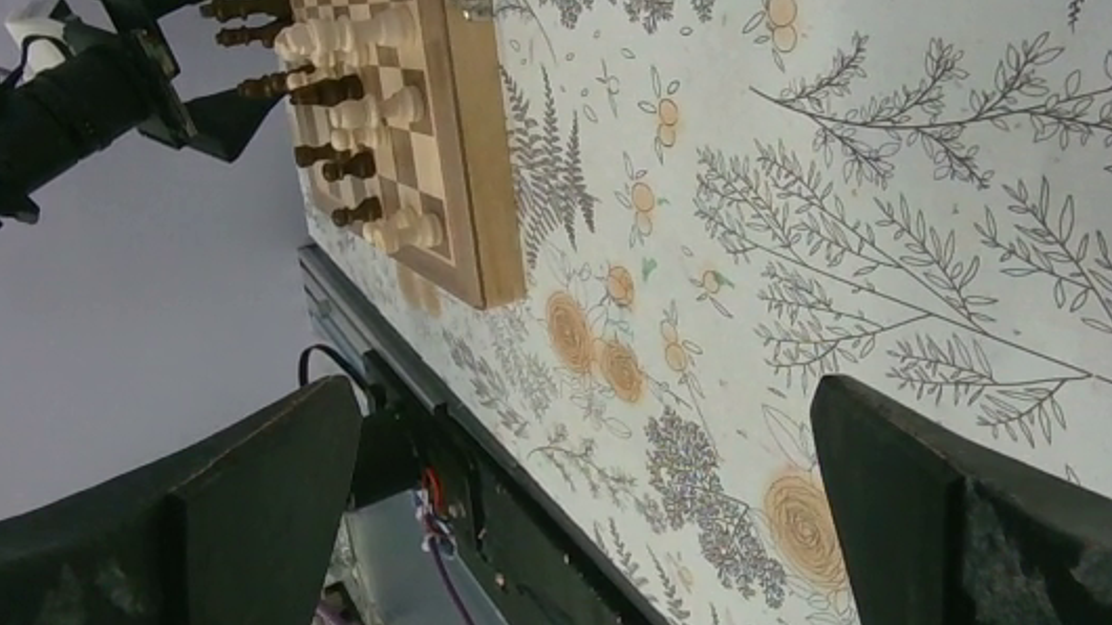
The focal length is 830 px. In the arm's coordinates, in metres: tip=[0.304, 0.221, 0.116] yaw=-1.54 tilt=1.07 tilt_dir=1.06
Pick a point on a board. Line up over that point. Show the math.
Board: at (443, 166)
Spot straight below the gripper: (946, 275)
Offset right in the image: about -0.245 m
Offset up in the image: about -0.021 m, ignoring height (the point only appears above the landing spot because of the viewpoint)
Image right, in the arm's axes = (cos(yaw), sin(yaw)) = (cos(-1.54), sin(-1.54)) = (0.031, -1.000)
Image up, in the arm's axes = (-sin(yaw), cos(yaw)) = (1.000, 0.031)
Move = offset right * image right + offset up * image up = -0.245 * (0.031, -1.000) + (-0.021) * (1.000, 0.031) = (-0.029, 0.244) m
Target = tip + move = (0.304, 0.221) + (-0.029, 0.244) = (0.275, 0.465) m
Distance to move = sqrt((-0.029)^2 + 0.244^2) = 0.246 m
Lined up already (within 0.02 m)? 0.246 >= 0.02, so no
